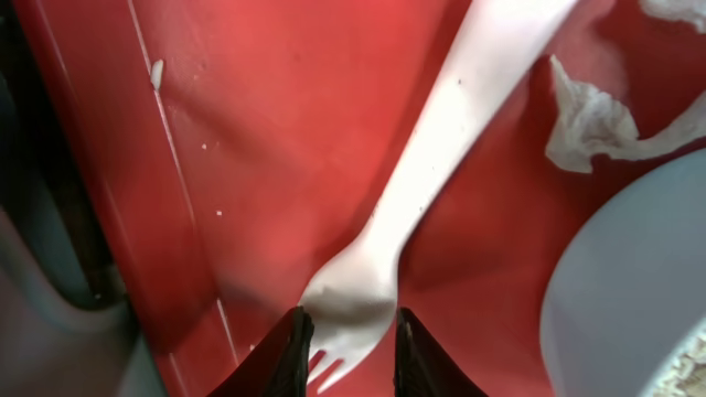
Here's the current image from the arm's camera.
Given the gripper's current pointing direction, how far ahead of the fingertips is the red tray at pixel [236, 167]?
1.8 cm
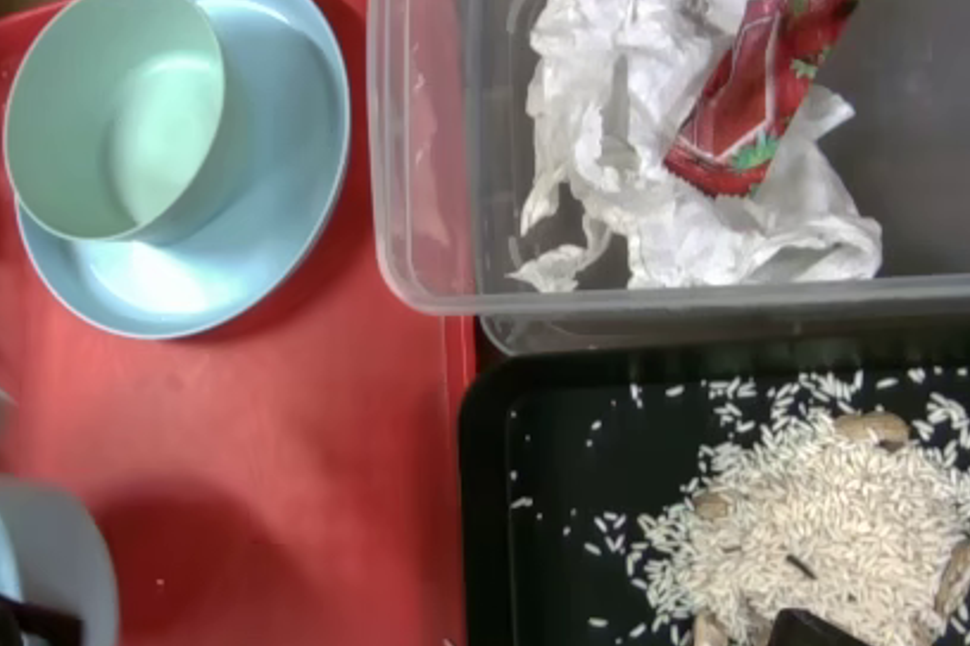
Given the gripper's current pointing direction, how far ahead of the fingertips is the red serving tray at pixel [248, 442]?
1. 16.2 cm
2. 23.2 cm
2
